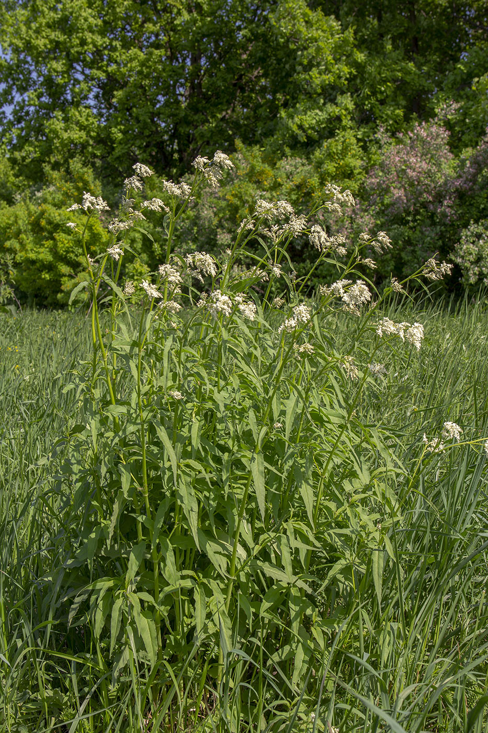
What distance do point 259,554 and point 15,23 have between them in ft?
57.7

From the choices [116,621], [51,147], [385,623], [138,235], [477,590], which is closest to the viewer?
[116,621]

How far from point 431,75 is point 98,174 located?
8688 mm

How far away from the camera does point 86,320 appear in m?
4.98

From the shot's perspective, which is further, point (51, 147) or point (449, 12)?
point (51, 147)

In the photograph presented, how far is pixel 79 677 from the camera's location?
6.21ft

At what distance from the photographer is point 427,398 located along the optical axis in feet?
10.5

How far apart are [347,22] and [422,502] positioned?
12979mm

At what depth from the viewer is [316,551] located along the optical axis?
1973 millimetres

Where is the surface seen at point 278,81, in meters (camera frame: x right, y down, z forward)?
(0.84, -6.88, 12.89)

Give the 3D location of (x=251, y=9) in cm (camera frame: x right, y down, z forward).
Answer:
(20, -915, 1366)

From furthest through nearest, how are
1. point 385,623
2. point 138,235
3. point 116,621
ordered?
point 138,235 → point 385,623 → point 116,621

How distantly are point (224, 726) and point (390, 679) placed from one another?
0.57 meters

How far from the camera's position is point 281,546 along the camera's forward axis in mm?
1659

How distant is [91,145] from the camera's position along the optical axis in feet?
48.9

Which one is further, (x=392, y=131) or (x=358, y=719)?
(x=392, y=131)

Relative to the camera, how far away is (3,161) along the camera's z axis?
15.7m

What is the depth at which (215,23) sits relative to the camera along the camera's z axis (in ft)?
44.9

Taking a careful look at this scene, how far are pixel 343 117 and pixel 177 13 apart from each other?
21.5ft

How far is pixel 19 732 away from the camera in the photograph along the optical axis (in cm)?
169

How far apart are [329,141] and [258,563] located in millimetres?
10300

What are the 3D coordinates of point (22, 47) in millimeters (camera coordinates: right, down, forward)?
(-6121, -8799, 14695)
